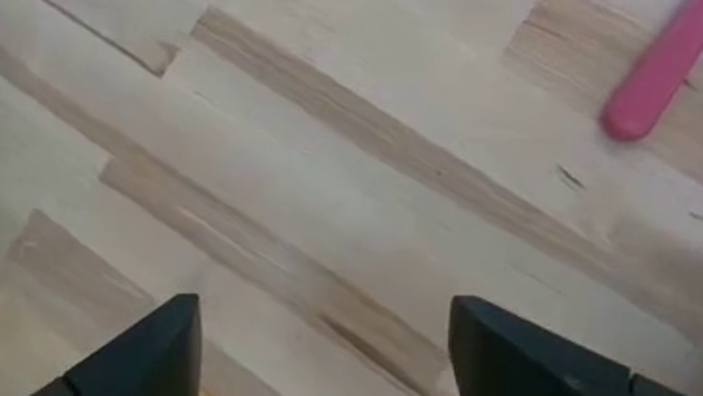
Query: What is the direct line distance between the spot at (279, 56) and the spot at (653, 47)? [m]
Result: Around 0.16 metres
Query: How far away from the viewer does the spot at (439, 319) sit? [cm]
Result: Around 28 centimetres
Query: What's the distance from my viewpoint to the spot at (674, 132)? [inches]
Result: Around 11 inches
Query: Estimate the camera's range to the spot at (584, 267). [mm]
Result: Around 277 millimetres
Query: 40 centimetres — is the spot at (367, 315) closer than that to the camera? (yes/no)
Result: Yes
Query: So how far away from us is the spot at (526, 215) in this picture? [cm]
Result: Around 28 centimetres
